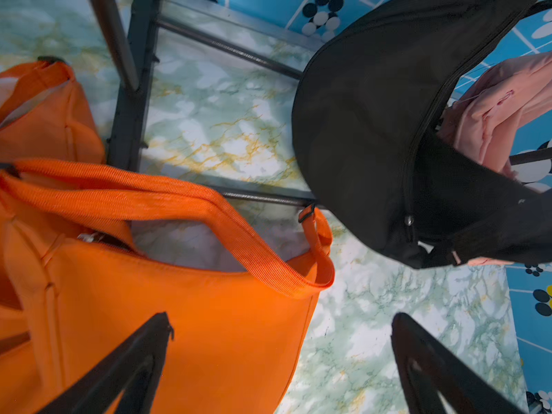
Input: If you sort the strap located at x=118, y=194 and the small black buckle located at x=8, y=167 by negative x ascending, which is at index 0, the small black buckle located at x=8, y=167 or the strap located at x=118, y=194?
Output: The strap
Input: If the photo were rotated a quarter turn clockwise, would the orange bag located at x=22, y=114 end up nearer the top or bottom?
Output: Top
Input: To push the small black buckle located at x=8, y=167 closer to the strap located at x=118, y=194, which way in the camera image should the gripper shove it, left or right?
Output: Right
